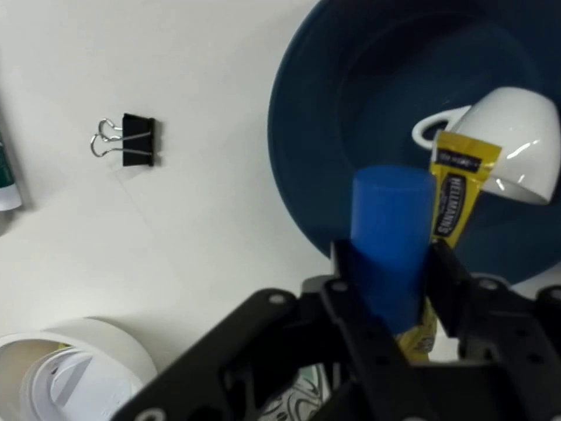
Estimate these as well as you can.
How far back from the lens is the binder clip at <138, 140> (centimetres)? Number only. 29
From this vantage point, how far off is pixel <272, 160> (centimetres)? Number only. 22
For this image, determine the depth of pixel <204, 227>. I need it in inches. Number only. 13
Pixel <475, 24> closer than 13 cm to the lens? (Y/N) N
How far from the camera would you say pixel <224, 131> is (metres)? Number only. 0.29
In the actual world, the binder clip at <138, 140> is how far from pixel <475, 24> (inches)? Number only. 9
